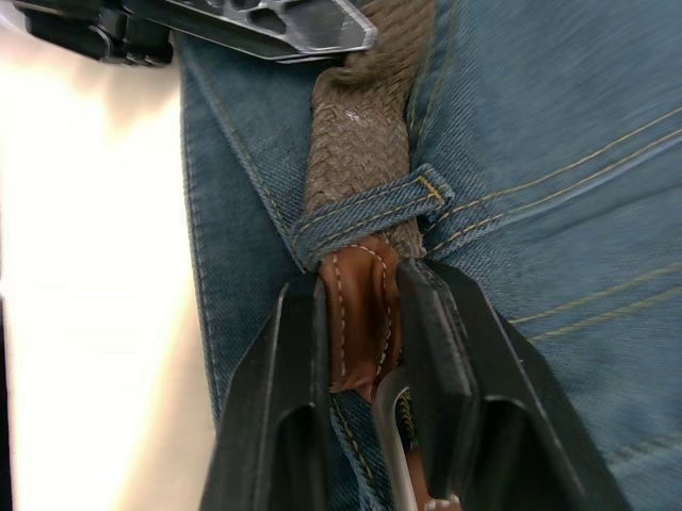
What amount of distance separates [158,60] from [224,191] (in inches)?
2.48

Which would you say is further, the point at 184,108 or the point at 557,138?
the point at 184,108

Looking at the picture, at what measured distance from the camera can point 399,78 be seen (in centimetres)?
12.0

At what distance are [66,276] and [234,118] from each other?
9.2cm

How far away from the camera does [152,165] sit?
0.16 meters

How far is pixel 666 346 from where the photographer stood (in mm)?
99

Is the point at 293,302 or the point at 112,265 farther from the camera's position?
the point at 112,265

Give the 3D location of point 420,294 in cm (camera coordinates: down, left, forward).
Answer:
(0.8, -1.4, 7.4)

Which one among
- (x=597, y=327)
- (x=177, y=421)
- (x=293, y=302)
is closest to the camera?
(x=293, y=302)

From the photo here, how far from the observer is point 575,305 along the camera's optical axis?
0.340 feet

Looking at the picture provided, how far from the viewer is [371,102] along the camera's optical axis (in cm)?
11.9

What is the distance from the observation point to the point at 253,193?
0.425ft

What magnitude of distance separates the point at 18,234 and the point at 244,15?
12.4cm

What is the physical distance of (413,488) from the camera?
7.9cm

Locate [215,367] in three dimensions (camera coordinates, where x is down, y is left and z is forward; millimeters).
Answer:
(34, 37, 123)

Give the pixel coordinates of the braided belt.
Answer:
(357, 149)

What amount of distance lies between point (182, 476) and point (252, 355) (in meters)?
0.09

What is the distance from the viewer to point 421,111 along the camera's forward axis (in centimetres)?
12.1
